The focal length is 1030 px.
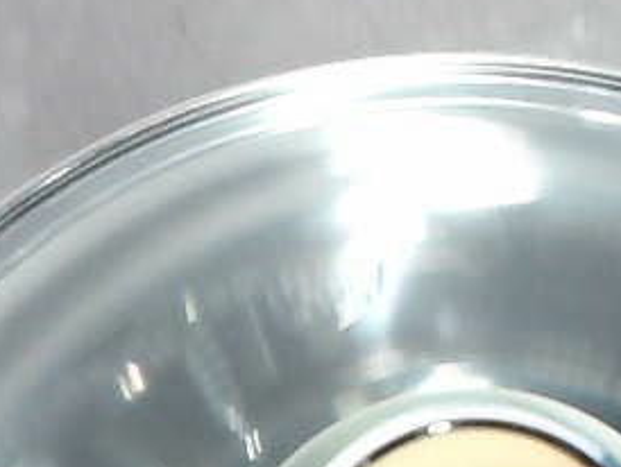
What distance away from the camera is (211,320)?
0.190 metres

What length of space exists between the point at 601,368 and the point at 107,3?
0.977 ft

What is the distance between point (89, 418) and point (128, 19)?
10.47 inches

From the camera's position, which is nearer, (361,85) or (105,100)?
(361,85)

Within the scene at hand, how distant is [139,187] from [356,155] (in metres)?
0.037

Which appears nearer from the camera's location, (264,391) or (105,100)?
(264,391)

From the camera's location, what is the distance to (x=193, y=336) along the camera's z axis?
0.624 ft

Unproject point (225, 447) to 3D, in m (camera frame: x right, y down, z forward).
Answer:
(-0.016, 0.040, 0.195)

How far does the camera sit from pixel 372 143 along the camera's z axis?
185 millimetres

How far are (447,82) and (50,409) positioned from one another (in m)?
0.088

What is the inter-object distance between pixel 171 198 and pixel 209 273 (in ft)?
0.048

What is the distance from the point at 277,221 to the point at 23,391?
0.168ft

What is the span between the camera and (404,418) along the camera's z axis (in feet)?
0.361

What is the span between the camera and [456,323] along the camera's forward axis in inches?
7.63

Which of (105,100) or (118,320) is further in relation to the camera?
(105,100)

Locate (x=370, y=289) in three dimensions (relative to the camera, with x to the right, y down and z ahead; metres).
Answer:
(0.011, 0.010, 0.192)

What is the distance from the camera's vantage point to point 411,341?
19.5 cm

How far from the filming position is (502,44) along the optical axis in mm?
400

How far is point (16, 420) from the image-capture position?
0.181 metres

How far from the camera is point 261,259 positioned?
0.189m

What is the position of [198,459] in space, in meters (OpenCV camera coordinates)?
(-0.021, 0.042, 0.194)
